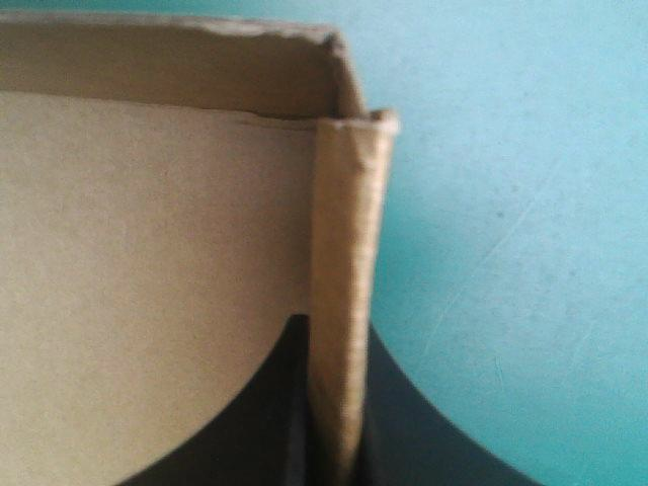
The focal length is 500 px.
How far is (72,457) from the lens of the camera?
0.577ft

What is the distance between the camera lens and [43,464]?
0.177 m

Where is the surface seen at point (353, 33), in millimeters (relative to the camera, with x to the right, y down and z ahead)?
(10, -58, 157)

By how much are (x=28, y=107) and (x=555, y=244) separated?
171mm

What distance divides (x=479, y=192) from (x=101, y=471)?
16.1 cm

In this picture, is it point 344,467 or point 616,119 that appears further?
point 616,119

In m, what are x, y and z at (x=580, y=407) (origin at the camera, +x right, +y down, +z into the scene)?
(0.090, 0.066, 0.176)

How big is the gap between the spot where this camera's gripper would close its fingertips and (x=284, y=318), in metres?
0.042

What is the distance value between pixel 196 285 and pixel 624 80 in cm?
14.9

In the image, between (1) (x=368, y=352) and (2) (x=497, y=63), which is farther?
(2) (x=497, y=63)

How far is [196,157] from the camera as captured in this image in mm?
153

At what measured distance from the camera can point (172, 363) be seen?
0.167 metres

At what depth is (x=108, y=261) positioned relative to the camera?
161mm

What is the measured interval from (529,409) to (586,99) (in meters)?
0.107

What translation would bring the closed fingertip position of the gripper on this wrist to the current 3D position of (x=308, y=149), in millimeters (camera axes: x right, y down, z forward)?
(-6, -53, 29)

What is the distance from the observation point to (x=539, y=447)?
180 millimetres

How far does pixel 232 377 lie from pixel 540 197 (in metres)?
0.117

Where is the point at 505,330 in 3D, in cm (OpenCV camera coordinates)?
(6.3, 3.8, 17.2)

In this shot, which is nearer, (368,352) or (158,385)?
(368,352)

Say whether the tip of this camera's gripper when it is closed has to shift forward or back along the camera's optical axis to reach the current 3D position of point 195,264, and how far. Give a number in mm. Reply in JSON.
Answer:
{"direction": "forward", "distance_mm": 38}

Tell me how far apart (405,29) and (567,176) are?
0.070m

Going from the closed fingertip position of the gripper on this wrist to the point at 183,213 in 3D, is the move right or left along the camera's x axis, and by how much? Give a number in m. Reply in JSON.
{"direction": "left", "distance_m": 0.045}

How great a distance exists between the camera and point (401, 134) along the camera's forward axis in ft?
0.532

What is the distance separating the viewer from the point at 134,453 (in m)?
0.174

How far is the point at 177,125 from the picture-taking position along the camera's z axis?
15.1 cm
